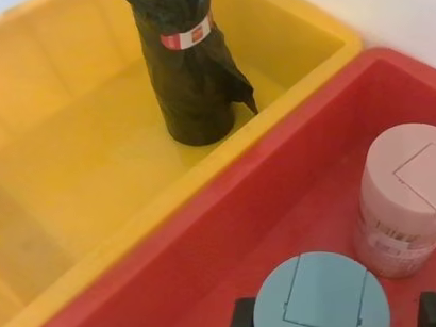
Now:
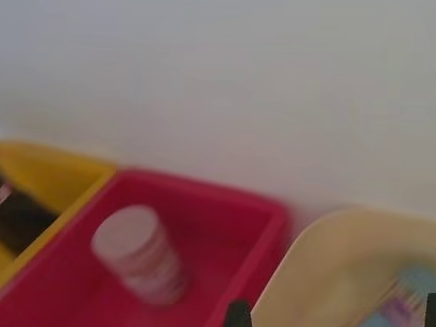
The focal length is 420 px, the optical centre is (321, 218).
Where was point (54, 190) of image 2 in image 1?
[229, 39]
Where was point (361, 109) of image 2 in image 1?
out of view
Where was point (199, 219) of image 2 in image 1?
out of view
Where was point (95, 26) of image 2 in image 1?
out of view
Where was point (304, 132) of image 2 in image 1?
out of view
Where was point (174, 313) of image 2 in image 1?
[402, 293]
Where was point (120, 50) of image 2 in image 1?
out of view
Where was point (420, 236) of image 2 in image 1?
out of view
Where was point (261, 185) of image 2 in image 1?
out of view
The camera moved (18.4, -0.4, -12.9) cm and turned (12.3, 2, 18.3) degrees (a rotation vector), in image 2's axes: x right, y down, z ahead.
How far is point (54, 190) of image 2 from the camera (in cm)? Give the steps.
In image 1: (229, 39)
Lens distortion: small
Corrected for the turn = (229, 39) rotated by (-12.3, -2, -18.3) degrees = (184, 173)
Disparity in x = 184 - 54 = 130 px
Pixels from centre = 184 - 321 = -137 px
Depth = (focal length · move right - pixels from centre · move ahead) / disparity = (420 · 18.4 - (-137) · (-12.9)) / 130 = (7728 - 1767.3) / 130 = 5960.7 / 130 = 45.9 cm
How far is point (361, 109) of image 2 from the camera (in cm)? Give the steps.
In image 1: out of view, so can't triangulate
Depth by eye ≈ 25.4 cm
